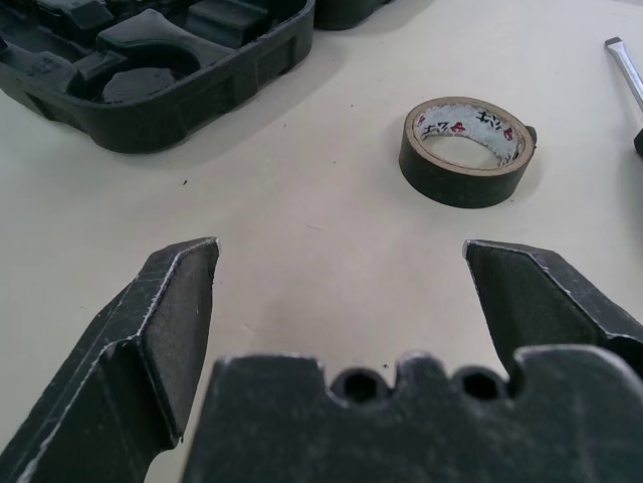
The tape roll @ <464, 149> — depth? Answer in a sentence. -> The z-distance from the camera to the tape roll @ <464, 149> is 0.178 meters.
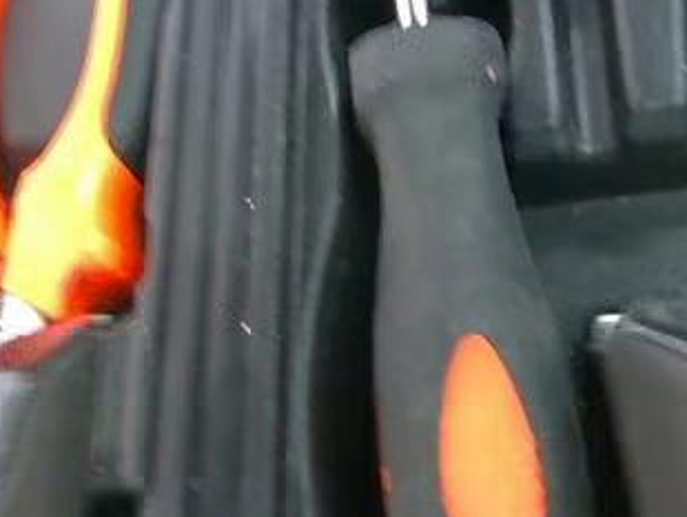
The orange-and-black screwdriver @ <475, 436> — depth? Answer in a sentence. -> The z-distance from the camera to the orange-and-black screwdriver @ <475, 436> is 0.099 meters.
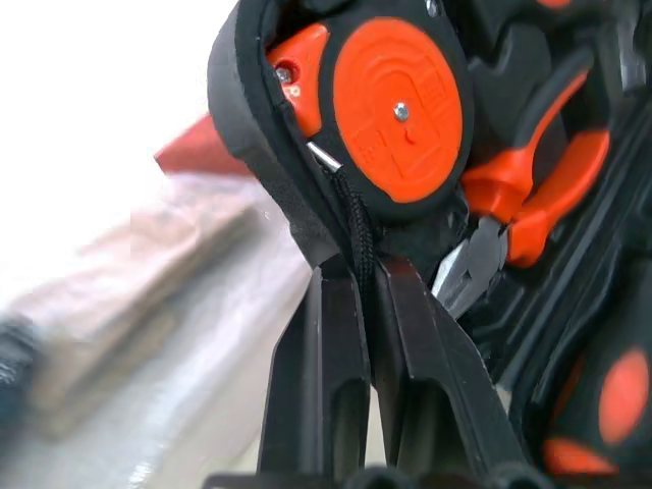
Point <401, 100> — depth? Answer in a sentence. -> The z-distance from the camera to point <401, 100> is 0.097 meters.
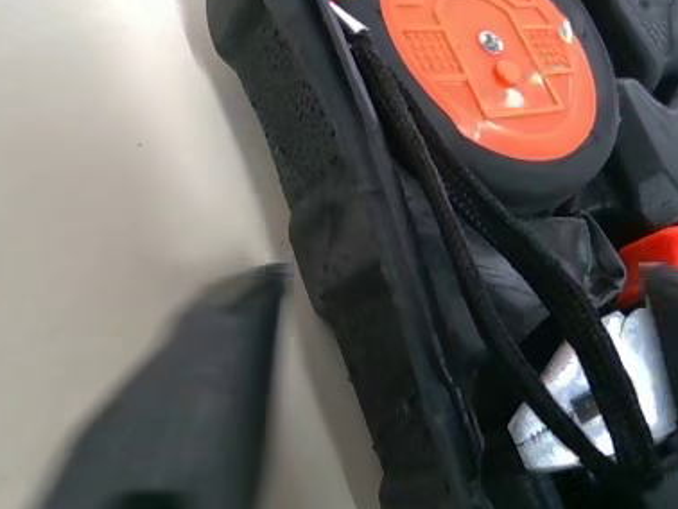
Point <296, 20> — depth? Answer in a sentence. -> The z-distance from the camera to point <296, 20> is 0.100 meters.
